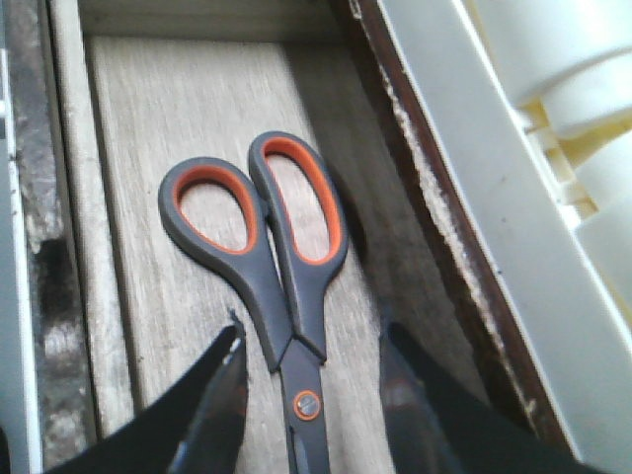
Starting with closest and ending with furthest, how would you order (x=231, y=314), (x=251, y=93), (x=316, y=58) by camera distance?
1. (x=231, y=314)
2. (x=251, y=93)
3. (x=316, y=58)

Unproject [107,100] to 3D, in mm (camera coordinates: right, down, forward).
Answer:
(-96, -57, 221)

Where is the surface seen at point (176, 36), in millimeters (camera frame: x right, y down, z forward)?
(-73, -97, 249)

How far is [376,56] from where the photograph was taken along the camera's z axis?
162mm

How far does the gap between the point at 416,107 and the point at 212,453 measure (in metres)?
0.116

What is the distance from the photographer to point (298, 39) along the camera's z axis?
276 mm

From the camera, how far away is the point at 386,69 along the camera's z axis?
161mm

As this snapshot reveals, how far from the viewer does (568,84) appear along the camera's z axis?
0.117 m

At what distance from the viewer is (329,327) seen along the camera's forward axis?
207 millimetres

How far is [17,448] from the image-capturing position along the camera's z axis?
0.519ft

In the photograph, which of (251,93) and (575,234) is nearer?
(575,234)

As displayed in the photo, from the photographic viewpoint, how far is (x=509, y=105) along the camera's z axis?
5.02 inches

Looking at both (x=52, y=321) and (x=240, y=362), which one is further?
(x=52, y=321)

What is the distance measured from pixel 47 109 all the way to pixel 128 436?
0.352 ft

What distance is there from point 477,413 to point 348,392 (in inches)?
4.92

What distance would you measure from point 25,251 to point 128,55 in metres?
0.144

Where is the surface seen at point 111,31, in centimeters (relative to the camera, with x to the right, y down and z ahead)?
(-10.1, -9.4, 23.5)

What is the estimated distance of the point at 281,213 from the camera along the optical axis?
0.684 ft

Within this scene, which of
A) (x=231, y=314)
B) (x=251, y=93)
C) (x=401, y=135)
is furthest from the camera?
(x=251, y=93)

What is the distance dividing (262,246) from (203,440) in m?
0.125

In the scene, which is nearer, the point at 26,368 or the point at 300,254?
the point at 26,368

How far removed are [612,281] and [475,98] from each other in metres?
0.059

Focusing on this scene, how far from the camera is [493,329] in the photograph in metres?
0.132
